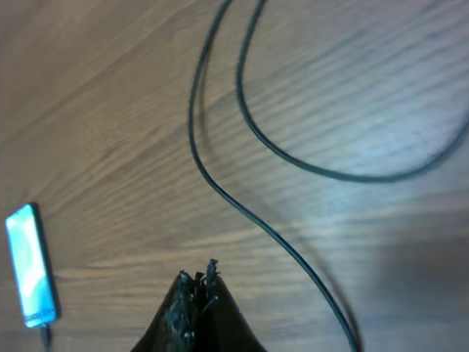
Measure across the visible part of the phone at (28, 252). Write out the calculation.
Physical span ≈ 16.0 cm
Endpoints: (19, 208), (43, 325)
Span in the image = √((43 - 19)² + (325 - 208)²) = 119 px
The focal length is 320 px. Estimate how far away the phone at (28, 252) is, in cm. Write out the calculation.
Depth = focal length × physical span / span in the image = 320 × 16.0 / 119 = 43.0 cm
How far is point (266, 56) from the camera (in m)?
0.265
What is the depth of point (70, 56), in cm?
40.9
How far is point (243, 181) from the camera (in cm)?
27.2
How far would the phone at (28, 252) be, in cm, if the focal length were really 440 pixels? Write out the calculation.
Depth = focal length × physical span / span in the image = 440 × 16.0 / 119 = 59.2 cm
